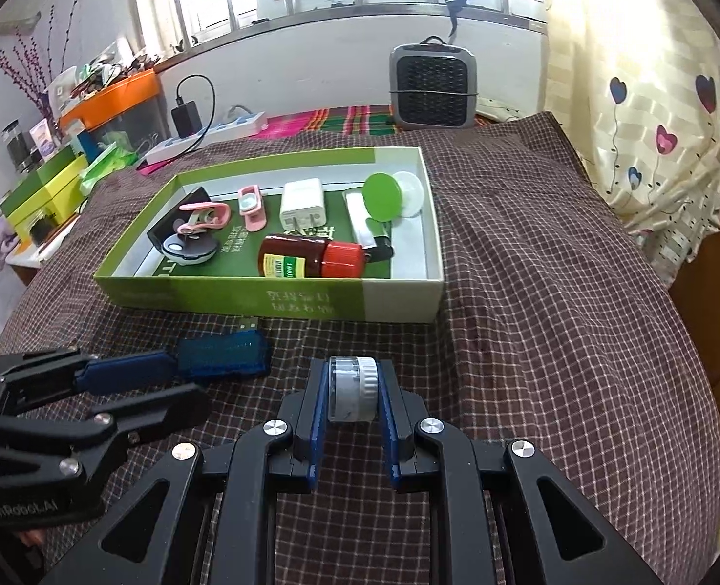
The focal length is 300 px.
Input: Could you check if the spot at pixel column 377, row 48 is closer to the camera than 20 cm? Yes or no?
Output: No.
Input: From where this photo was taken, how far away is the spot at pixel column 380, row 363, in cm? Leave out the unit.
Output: 11.7
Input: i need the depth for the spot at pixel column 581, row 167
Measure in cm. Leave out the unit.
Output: 27.2
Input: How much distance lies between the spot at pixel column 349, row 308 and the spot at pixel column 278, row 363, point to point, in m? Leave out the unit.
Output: 0.047
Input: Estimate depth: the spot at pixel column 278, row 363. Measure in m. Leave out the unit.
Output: 0.149
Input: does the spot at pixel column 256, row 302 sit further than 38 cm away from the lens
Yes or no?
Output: No.
